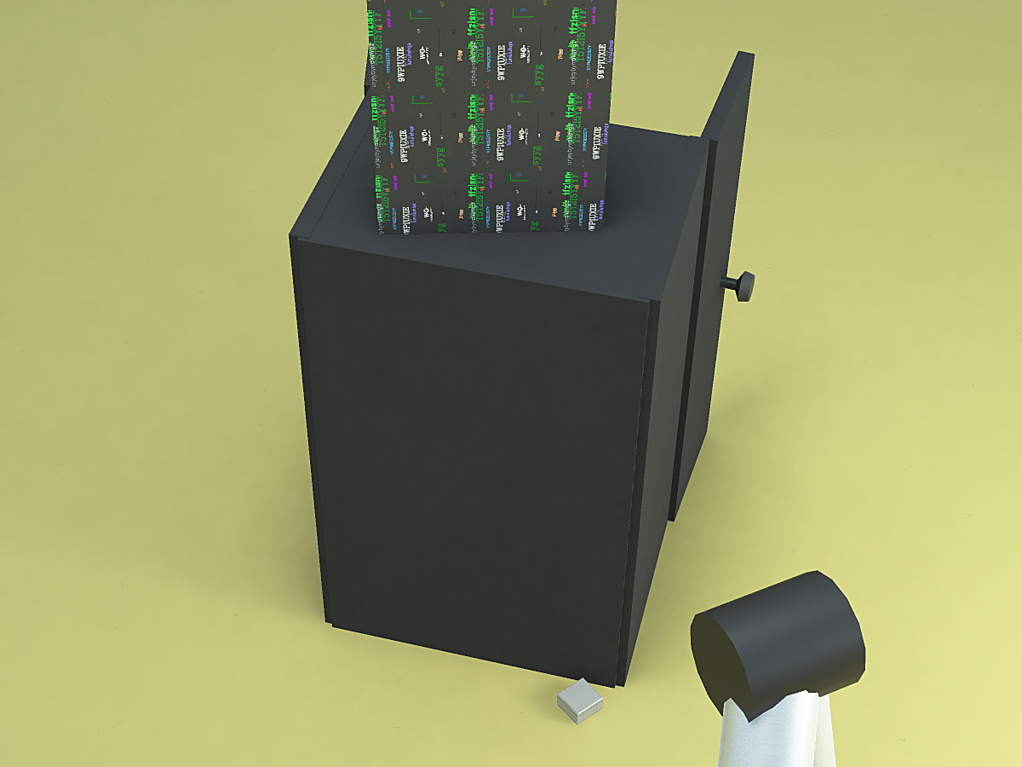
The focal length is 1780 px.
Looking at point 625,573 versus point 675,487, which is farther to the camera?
point 675,487

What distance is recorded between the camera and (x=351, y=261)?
1273 mm

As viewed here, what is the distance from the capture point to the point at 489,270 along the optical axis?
1251 millimetres

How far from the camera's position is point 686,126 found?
212.6cm

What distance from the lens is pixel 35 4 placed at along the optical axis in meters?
2.300

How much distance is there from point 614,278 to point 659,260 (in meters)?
0.038

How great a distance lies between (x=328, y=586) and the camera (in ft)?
5.072

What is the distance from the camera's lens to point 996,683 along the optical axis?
5.066 ft

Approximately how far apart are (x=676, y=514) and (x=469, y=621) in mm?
256

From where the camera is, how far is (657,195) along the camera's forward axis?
1314mm

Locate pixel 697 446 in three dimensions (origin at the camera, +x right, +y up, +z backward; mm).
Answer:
(179, -60, -1710)

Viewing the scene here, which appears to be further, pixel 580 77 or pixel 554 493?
pixel 554 493

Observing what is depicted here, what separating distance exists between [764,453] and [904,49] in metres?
0.753

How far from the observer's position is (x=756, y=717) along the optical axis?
1062mm

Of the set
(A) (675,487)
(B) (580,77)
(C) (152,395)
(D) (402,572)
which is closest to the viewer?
(B) (580,77)

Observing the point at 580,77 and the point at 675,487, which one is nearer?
the point at 580,77

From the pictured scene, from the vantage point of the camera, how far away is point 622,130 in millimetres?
1372

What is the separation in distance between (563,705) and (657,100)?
2.972 feet

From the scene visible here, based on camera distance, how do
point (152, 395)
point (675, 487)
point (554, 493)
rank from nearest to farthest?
point (554, 493) < point (675, 487) < point (152, 395)

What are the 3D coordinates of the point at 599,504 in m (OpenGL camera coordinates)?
(0.068, -0.093, -1.380)

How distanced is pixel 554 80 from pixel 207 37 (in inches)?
45.62

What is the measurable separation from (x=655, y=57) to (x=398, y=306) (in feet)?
3.401

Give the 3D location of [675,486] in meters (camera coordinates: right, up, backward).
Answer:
(0.151, -0.094, -1.636)
